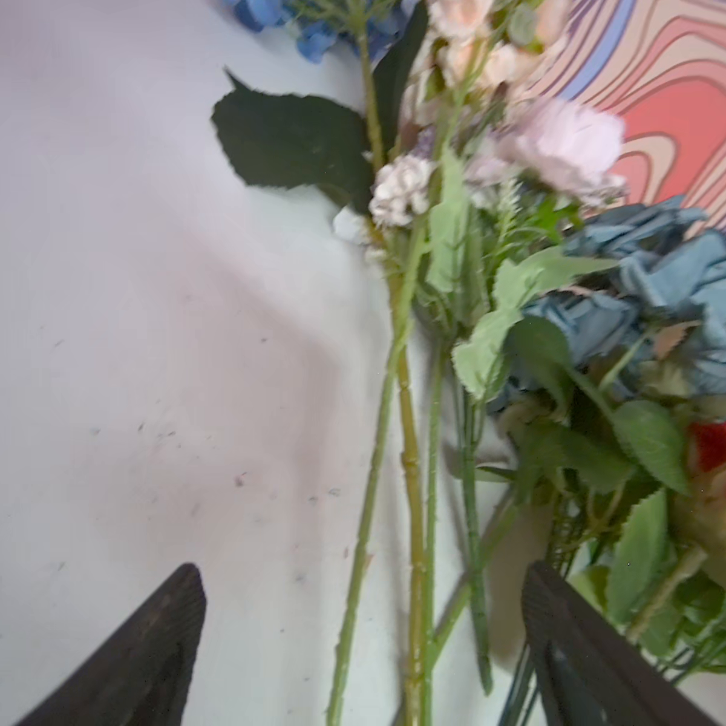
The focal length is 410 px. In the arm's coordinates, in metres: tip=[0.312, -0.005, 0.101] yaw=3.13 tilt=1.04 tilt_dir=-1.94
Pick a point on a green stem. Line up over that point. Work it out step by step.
Green stem: at (693, 558)
Spot straight below the gripper: (240, 586)
Error right in the image ≈ 0.181 m
Error up in the image ≈ 0.009 m
Image right, in the arm's axes = (cos(yaw), sin(yaw)) = (cos(3.13), sin(3.13)) = (-1.000, 0.012)
Image up, in the arm's axes = (-sin(yaw), cos(yaw)) = (-0.012, -1.000)
Move = error right × image right + error up × image up = 0.181 × (-1.000, 0.012) + 0.009 × (-0.012, -1.000) = (-0.181, -0.007) m
New position = tip + move = (0.312, -0.005) + (-0.181, -0.007) = (0.131, -0.012) m
Distance to move = √((-0.181)² + (-0.007)²) = 0.181 m
Lined up already (within 0.02 m)? 0.181 ≥ 0.02, so no
